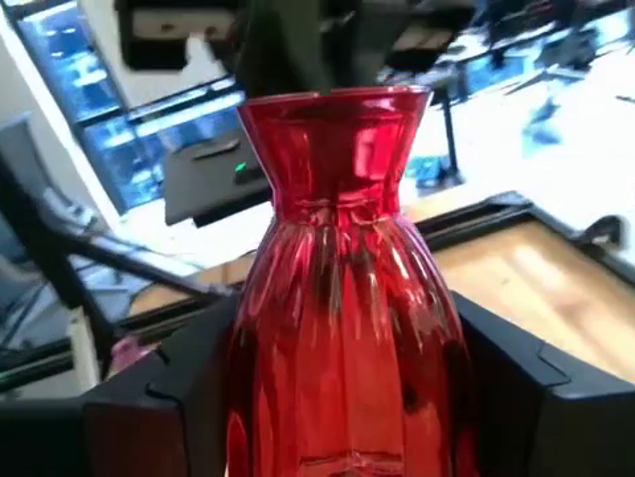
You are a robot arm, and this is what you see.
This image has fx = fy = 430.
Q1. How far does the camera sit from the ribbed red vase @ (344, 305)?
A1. 0.08 m

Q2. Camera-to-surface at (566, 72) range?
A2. 3.40 m

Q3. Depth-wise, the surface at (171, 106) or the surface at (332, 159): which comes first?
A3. the surface at (332, 159)

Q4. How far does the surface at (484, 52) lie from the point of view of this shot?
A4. 2.13 m

